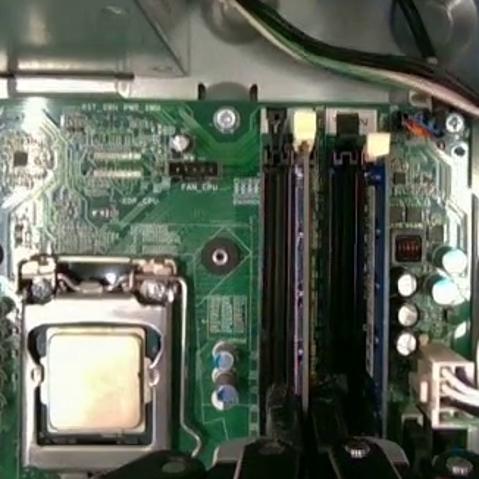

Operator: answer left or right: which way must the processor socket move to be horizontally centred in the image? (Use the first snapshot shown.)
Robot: right
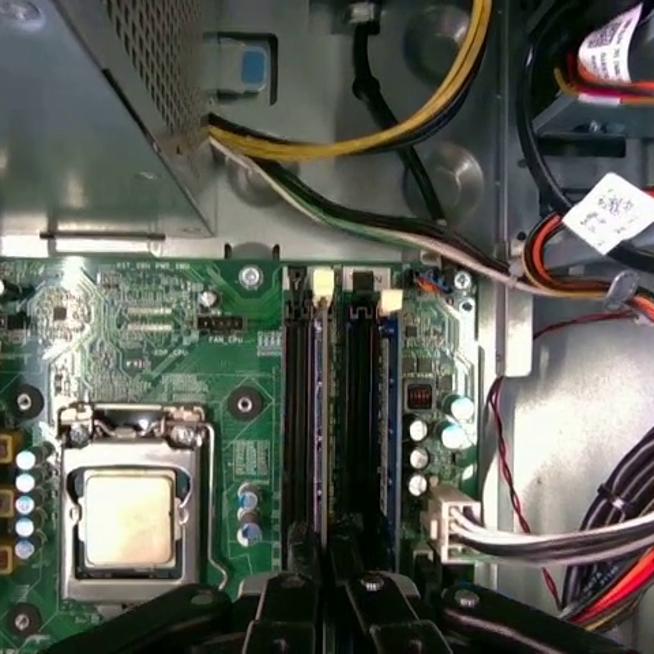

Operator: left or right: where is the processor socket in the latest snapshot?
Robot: left
